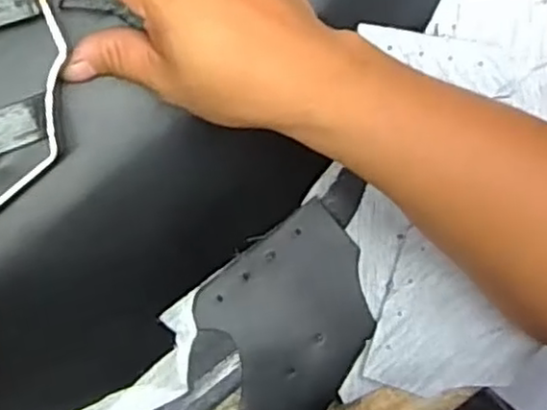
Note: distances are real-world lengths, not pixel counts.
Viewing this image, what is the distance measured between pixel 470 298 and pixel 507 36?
0.152m

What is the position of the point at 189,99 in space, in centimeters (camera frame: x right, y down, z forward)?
(-3.8, -4.6, 30.9)

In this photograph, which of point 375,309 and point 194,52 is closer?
point 194,52

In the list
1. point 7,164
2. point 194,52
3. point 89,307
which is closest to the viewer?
point 194,52

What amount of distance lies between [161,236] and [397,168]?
0.140m

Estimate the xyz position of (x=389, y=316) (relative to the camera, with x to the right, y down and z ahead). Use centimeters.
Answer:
(6.7, 6.5, 39.0)

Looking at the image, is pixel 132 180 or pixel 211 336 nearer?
pixel 132 180

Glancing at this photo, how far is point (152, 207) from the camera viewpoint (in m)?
0.371

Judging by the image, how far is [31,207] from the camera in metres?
0.350

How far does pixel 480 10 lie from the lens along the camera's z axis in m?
0.401

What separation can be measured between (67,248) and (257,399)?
14.1 centimetres

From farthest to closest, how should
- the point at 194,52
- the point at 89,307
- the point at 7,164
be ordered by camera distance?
the point at 89,307
the point at 7,164
the point at 194,52

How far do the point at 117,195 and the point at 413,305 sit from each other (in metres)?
0.177

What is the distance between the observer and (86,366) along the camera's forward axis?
0.386m

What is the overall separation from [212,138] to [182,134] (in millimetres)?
17

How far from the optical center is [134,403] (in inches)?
15.51

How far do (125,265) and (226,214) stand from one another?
0.208 ft

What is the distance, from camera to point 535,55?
15.97 inches

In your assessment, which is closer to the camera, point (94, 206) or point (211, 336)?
point (94, 206)

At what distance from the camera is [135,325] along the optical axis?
39.1 centimetres

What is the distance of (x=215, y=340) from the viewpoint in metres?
0.399

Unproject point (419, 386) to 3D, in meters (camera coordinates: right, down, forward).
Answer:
(0.084, 0.105, 0.384)

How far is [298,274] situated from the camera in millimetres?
399
